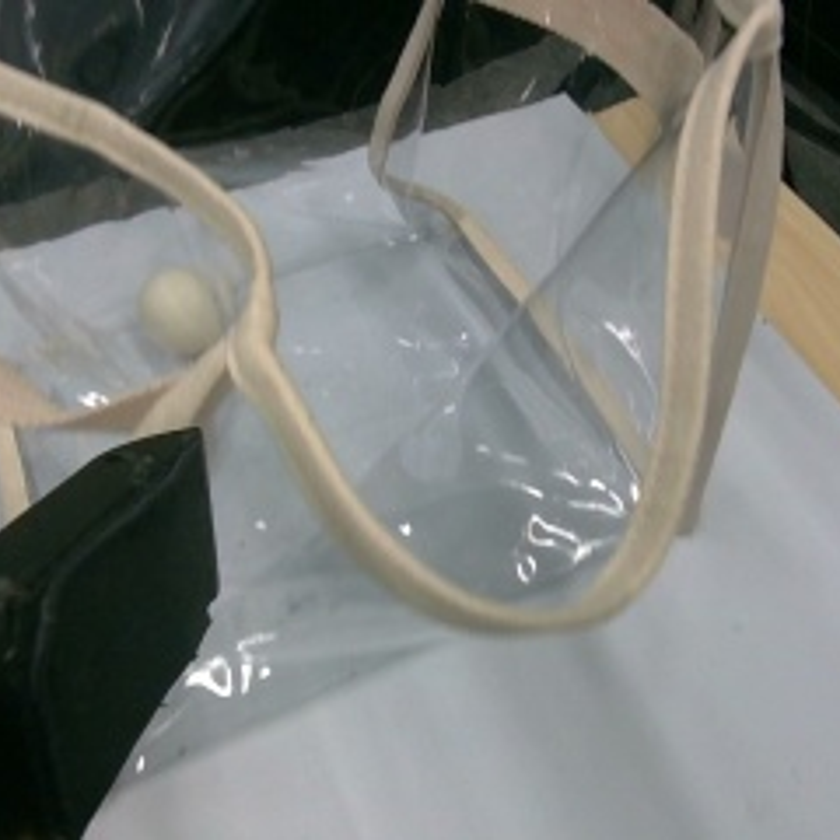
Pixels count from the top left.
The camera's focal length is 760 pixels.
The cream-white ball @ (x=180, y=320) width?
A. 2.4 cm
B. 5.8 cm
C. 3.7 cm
C. 3.7 cm

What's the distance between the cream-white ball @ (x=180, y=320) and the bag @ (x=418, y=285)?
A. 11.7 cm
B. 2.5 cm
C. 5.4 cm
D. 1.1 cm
A. 11.7 cm

